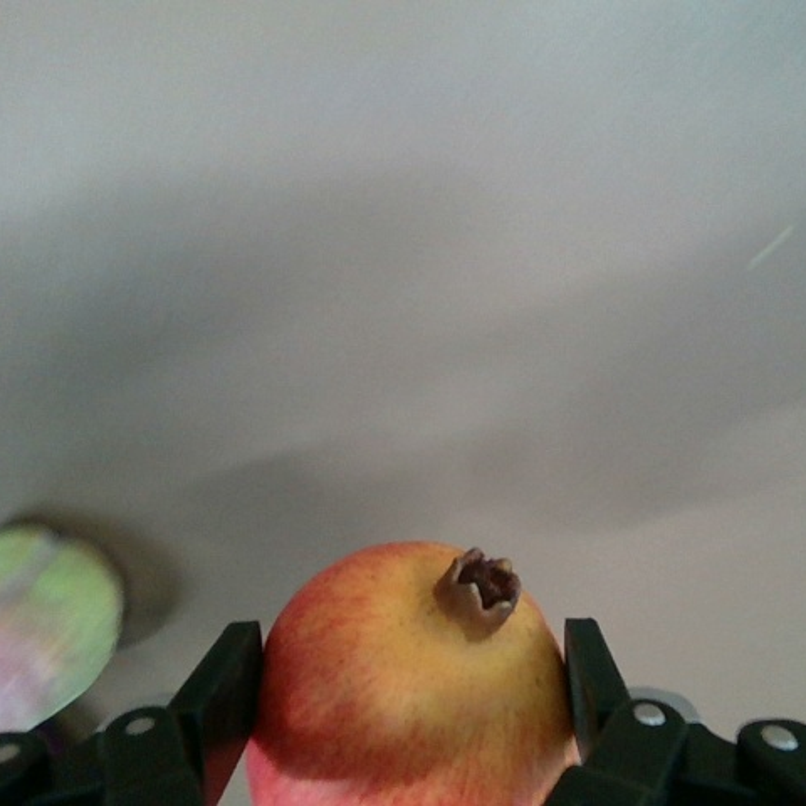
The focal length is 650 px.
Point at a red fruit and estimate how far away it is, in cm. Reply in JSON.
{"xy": [415, 689], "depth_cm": 12.0}
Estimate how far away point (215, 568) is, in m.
0.286
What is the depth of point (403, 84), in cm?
21.4
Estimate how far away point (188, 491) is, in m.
0.271
